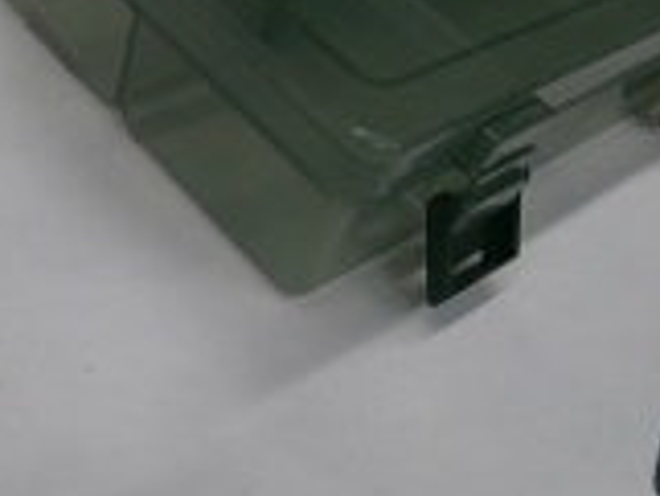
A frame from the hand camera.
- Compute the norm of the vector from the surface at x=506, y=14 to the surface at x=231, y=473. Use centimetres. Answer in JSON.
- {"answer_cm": 14.2}
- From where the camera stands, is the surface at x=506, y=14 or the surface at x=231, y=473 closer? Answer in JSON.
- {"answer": "surface at x=231, y=473"}
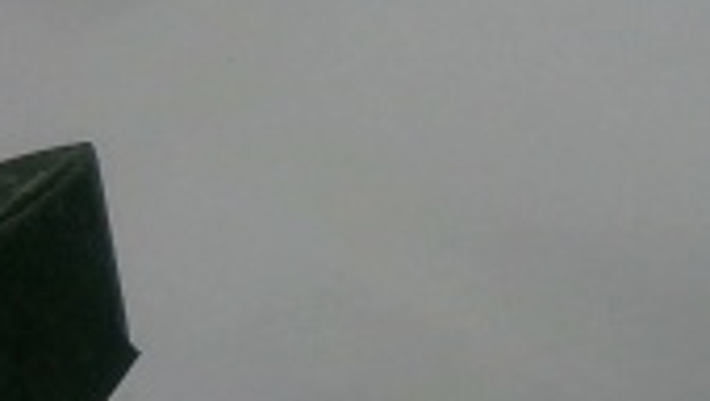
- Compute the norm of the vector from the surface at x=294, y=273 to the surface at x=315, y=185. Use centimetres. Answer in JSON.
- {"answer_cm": 2.4}
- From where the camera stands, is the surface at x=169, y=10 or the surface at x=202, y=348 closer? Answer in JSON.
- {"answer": "surface at x=202, y=348"}
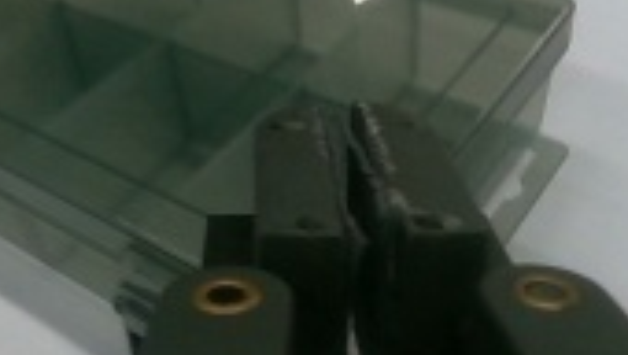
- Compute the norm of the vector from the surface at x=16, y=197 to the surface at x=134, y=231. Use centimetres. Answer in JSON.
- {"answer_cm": 4.4}
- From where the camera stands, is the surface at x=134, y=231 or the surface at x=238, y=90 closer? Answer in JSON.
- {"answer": "surface at x=134, y=231"}
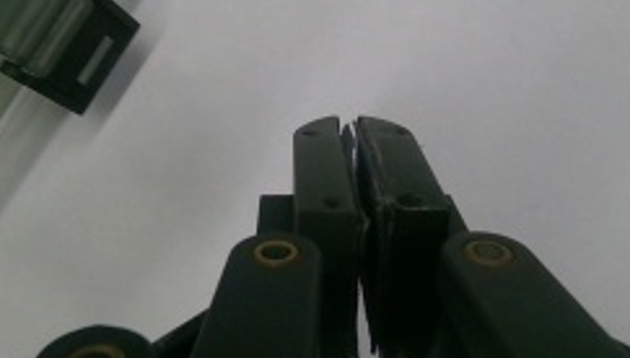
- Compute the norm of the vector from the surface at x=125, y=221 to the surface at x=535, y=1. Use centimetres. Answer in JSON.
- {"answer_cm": 12.7}
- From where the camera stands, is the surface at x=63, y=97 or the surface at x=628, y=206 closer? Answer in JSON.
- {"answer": "surface at x=63, y=97"}
